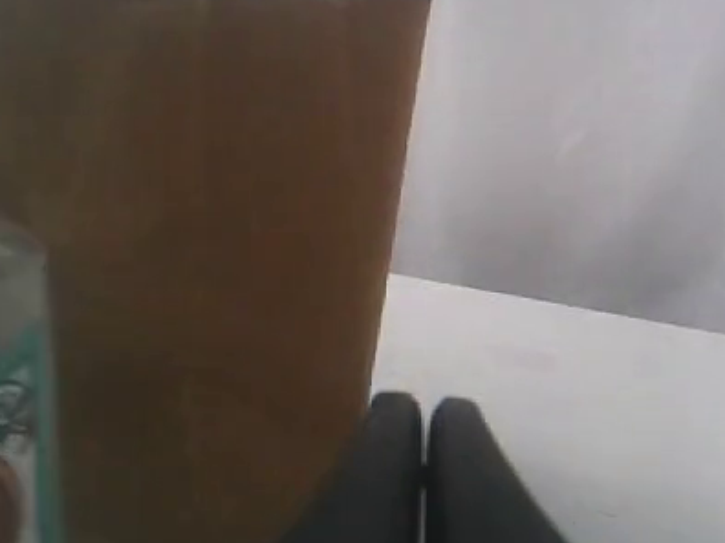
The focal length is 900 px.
point (368,335) or point (357,50) nearer to camera
Options: point (357,50) | point (368,335)
point (357,50)
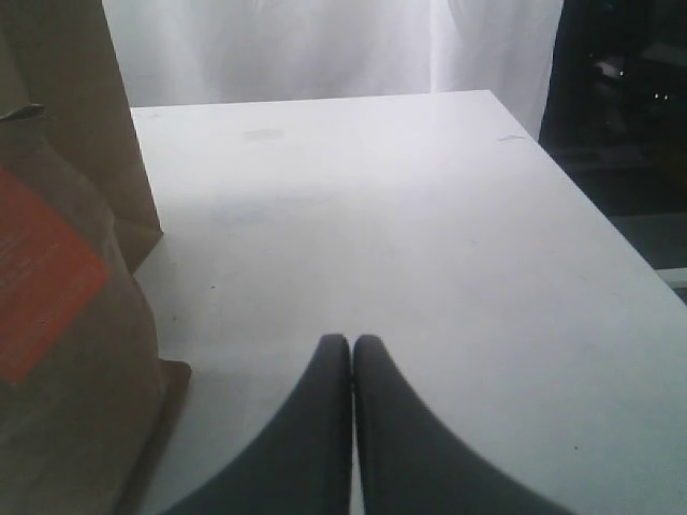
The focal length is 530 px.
point (205,212) or point (229,319) nearer to camera
Options: point (229,319) | point (205,212)
point (229,319)
